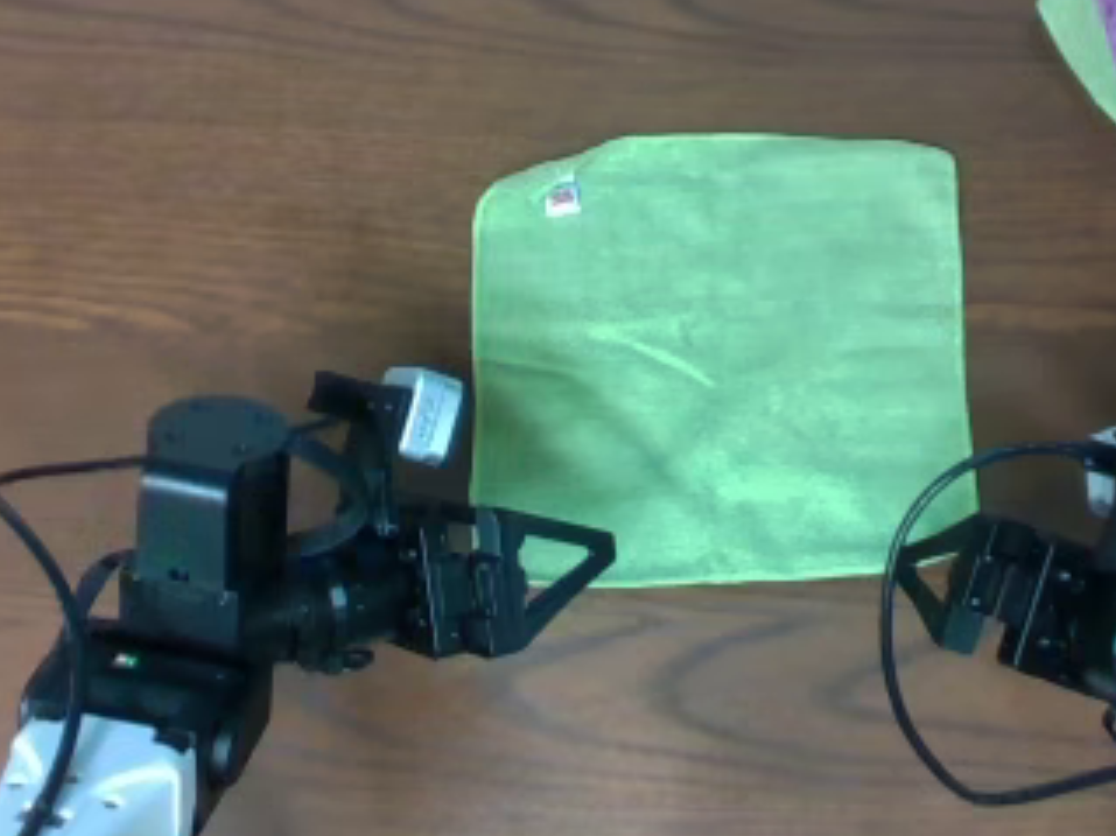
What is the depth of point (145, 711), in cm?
60.3
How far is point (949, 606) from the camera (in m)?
0.745
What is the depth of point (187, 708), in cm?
60.9
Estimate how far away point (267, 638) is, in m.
0.690
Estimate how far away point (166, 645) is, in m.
0.661
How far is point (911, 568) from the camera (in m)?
0.799
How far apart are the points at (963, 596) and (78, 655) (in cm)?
38.6
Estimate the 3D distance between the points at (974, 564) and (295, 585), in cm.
30.8
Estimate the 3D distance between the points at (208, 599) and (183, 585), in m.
0.011
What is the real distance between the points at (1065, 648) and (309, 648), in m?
0.344
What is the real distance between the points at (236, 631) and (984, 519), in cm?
34.0
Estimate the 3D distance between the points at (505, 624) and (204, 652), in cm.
12.9
